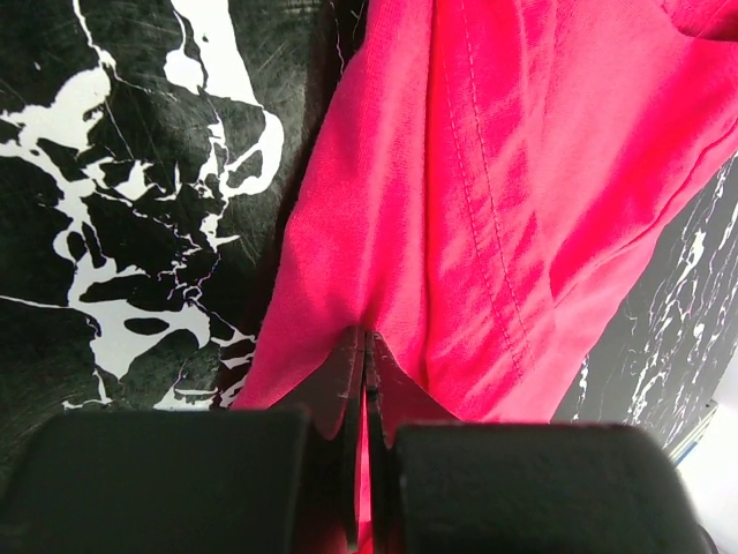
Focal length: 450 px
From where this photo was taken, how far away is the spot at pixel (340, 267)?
The spot at pixel (340, 267) sits 4.9 in from the camera.
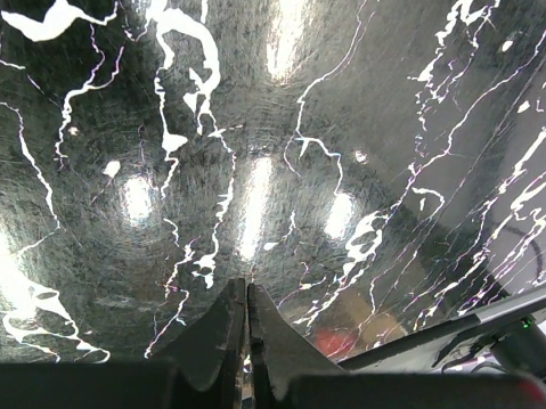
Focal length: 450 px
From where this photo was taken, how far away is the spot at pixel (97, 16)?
The spot at pixel (97, 16) sits 4.2 in from the camera.
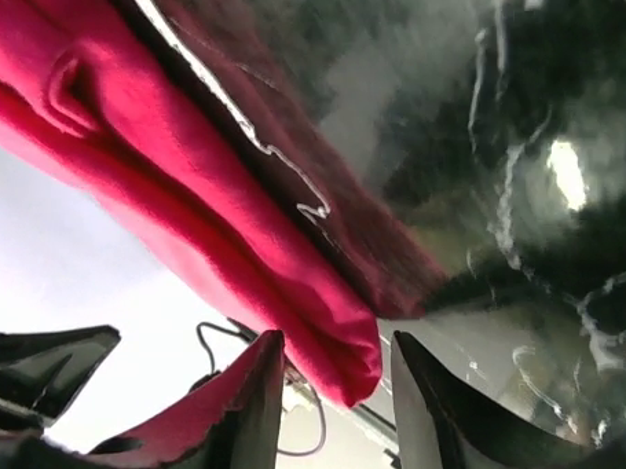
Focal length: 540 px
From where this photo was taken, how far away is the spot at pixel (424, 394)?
The spot at pixel (424, 394) sits 3.8 in from the camera.
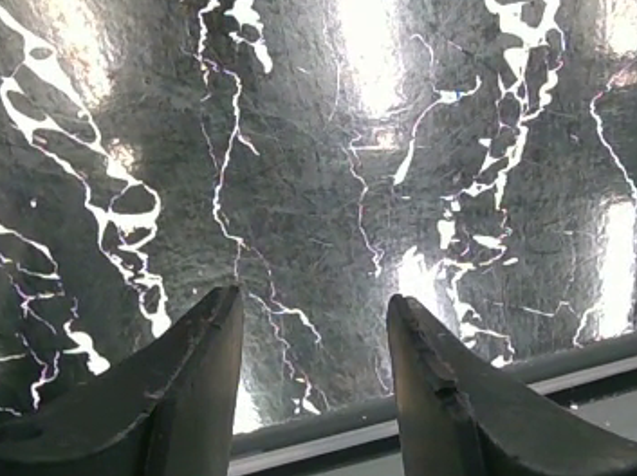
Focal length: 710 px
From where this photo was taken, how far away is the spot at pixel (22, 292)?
The spot at pixel (22, 292) sits 10.9 in from the camera.
